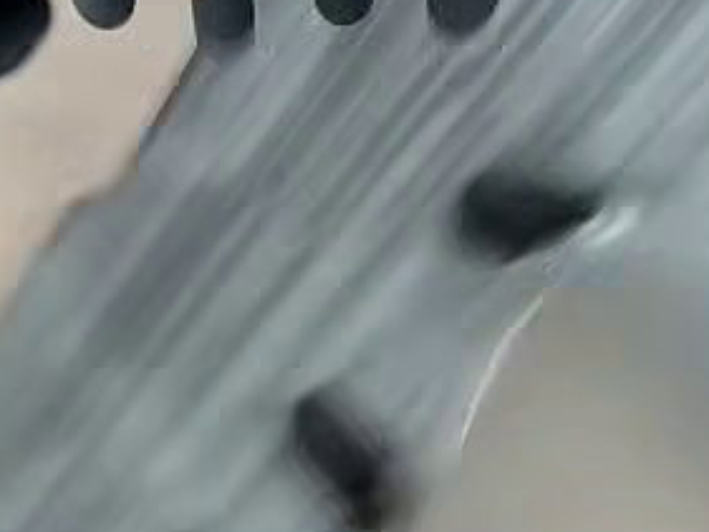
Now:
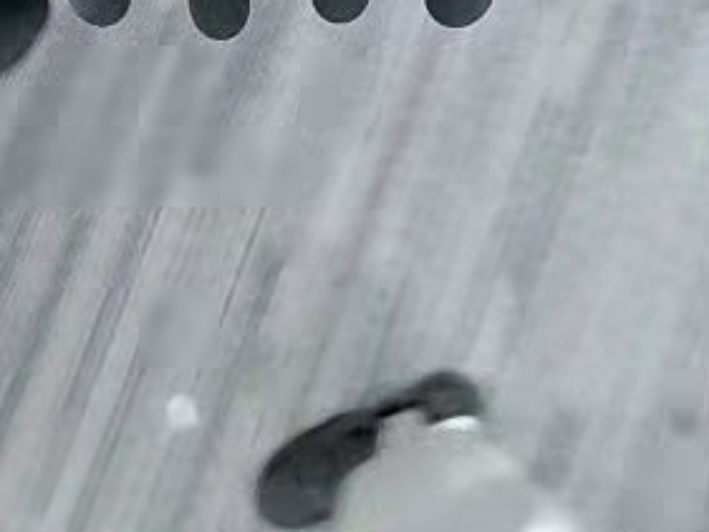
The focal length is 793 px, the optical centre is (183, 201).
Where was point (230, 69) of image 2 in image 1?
[415, 151]
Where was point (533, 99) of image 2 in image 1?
out of view
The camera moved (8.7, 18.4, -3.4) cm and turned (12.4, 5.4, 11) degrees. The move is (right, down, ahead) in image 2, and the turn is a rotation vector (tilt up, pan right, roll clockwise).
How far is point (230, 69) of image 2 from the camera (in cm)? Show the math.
Same point in image 1: (415, 151)
Lens distortion: small
Without the rotation = (415, 151) rotated by (-12.4, -5.4, -11) degrees = (340, 286)
Parallax in y = 286 - 69 = 217 px
Pixels from centre = 286 - 201 = 85 px
Depth = (focal length * move down - pixels from centre * move ahead) / parallax = (793 * 18.4 - 85 * (-3.4)) / 217 = (14591.2 - (-289)) / 217 = 14880.2 / 217 = 68.6 cm
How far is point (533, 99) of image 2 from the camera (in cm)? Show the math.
Same point in image 1: out of view, so can't triangulate
Depth: about 63.1 cm
